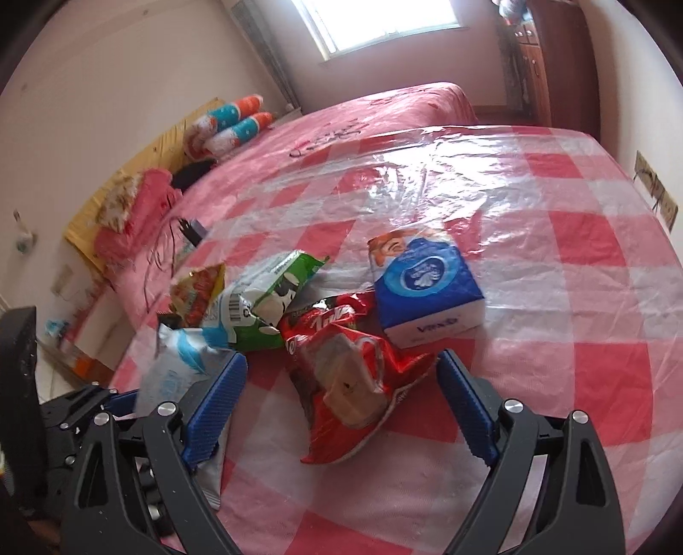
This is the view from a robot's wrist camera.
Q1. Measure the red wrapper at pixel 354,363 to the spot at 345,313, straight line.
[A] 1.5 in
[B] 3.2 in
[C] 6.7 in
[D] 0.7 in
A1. A

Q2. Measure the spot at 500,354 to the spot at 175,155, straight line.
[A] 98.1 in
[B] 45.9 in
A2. A

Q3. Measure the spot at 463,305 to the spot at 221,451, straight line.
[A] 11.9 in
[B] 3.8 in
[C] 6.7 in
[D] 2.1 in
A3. C

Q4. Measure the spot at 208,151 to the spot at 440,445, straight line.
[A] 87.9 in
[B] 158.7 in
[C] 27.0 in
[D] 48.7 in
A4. A

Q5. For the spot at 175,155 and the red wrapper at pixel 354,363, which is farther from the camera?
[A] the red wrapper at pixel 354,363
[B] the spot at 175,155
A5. B

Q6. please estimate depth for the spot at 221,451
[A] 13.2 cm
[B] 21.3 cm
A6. A

